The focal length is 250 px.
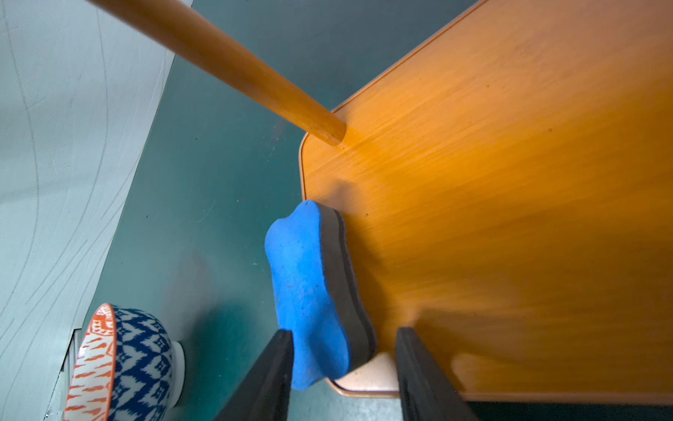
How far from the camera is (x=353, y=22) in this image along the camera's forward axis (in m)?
0.18

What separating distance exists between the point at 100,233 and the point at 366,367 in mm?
568

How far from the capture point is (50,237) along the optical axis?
0.42 meters

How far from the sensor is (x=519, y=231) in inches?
3.53

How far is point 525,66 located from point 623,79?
2.9cm

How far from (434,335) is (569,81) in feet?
0.33

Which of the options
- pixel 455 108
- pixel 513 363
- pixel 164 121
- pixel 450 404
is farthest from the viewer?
pixel 164 121

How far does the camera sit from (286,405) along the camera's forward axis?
9.0cm

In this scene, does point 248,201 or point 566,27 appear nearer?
point 566,27

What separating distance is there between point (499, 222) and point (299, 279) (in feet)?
0.28

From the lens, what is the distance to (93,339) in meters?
0.22

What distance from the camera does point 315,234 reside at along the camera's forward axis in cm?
11.8

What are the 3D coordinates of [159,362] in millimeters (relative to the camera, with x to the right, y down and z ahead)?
(-129, 103, 185)

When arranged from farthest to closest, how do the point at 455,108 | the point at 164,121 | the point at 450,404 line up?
the point at 164,121, the point at 455,108, the point at 450,404

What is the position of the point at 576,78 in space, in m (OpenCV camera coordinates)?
(0.084, -0.043, 0.088)

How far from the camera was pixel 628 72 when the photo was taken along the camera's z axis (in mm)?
80

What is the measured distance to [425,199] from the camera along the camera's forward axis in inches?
4.41

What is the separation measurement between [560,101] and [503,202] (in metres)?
0.04

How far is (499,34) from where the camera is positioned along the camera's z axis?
10.7cm

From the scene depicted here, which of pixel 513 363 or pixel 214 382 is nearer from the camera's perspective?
pixel 513 363

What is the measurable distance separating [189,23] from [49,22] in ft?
1.70

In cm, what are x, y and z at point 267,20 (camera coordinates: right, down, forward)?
(-7.3, -18.7, 26.1)
